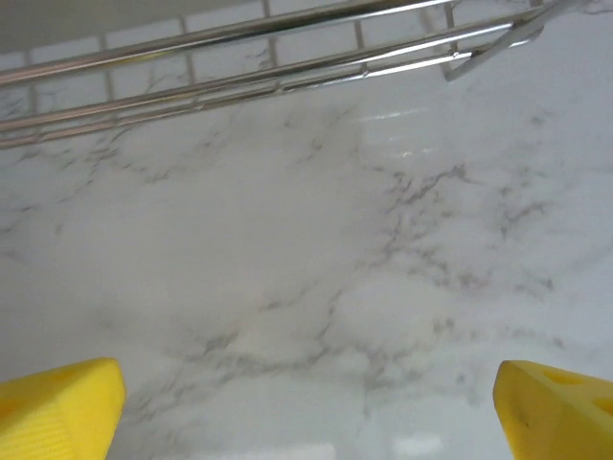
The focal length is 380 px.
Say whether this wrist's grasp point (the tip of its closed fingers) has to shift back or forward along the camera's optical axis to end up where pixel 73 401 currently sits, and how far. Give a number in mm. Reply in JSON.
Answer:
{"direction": "back", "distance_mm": 18}

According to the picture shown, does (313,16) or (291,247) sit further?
(291,247)

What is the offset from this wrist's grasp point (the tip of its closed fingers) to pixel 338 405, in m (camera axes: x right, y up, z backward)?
(0.012, -0.033, -0.057)

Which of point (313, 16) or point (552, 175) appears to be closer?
point (313, 16)

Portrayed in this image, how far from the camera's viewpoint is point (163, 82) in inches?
6.22

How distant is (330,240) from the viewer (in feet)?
0.498

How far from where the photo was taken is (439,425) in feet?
0.483

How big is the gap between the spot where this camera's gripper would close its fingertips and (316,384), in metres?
0.063

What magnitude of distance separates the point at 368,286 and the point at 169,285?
82mm

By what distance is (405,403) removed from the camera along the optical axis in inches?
5.84

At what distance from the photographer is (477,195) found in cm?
14.8

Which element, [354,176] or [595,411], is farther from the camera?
[354,176]

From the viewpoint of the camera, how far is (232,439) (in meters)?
0.153

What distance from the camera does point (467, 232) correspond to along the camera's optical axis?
14.8 centimetres

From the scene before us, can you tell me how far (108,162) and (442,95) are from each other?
0.462 feet

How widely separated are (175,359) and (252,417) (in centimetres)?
3.9

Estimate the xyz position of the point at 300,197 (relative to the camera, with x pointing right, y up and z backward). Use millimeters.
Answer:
(-2, 14, -153)

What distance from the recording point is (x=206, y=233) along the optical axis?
156mm

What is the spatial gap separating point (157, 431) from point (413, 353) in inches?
4.33

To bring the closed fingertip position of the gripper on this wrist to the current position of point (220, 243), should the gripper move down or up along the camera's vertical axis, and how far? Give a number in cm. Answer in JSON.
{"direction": "up", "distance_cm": 3.2}

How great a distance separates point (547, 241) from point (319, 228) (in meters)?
0.090

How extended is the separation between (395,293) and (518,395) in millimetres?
68

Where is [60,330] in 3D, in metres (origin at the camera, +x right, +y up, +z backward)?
(-0.105, -0.041, -0.159)

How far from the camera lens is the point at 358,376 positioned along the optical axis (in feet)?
0.492

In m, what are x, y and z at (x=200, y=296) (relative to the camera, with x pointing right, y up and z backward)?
(-0.043, -0.026, -0.155)
